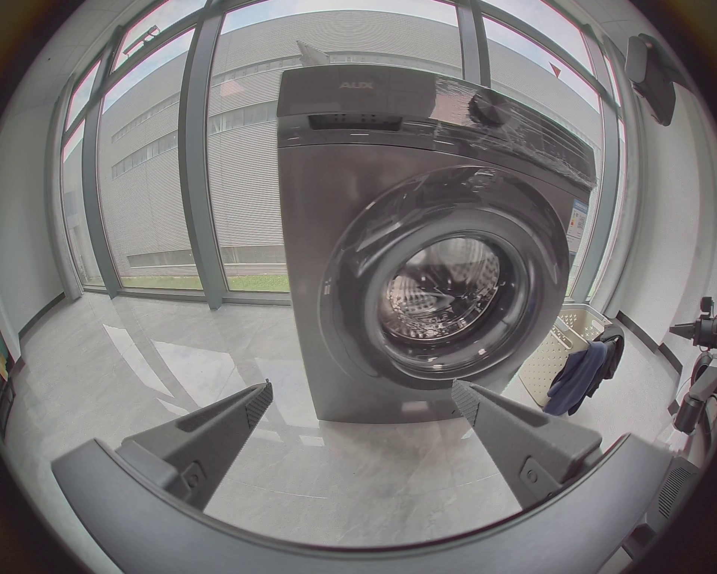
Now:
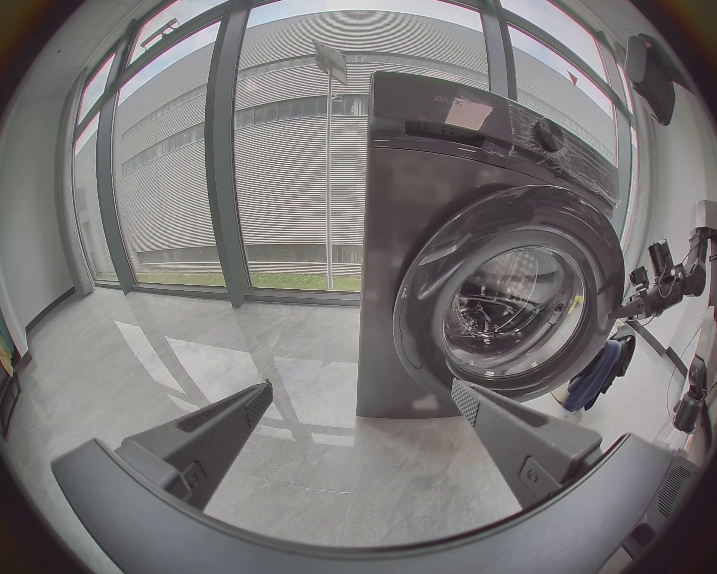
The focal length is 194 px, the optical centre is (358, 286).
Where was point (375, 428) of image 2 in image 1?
[336, 432]
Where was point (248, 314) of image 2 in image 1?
[224, 316]
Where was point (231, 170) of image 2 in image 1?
[206, 174]
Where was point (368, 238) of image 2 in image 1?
[287, 234]
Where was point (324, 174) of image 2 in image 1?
hidden
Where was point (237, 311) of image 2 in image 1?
[214, 314]
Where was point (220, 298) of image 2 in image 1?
[198, 301]
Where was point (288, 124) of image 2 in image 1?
[260, 127]
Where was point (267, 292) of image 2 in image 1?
[243, 294]
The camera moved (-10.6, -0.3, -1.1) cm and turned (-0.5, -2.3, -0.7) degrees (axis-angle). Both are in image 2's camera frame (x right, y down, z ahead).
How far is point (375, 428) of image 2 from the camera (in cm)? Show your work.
In image 1: (336, 432)
Lens distortion: too large to triangulate
Estimated depth ≈ 53.5 cm
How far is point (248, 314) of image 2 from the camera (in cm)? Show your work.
In image 1: (224, 316)
Lens distortion: too large to triangulate
Estimated depth ≈ 105.4 cm
